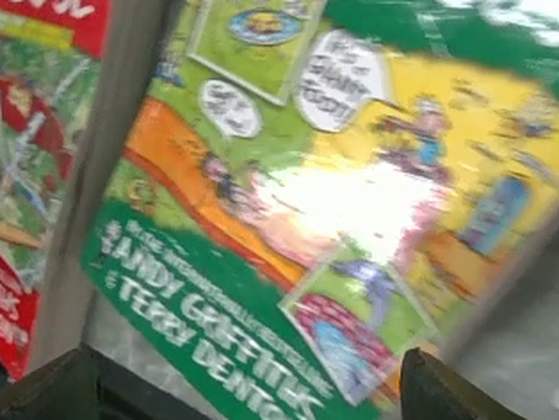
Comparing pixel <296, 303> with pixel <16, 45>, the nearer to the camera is pixel <296, 303>.
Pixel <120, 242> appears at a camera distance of 25.5 cm.
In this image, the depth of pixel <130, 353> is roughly 29.4 cm.
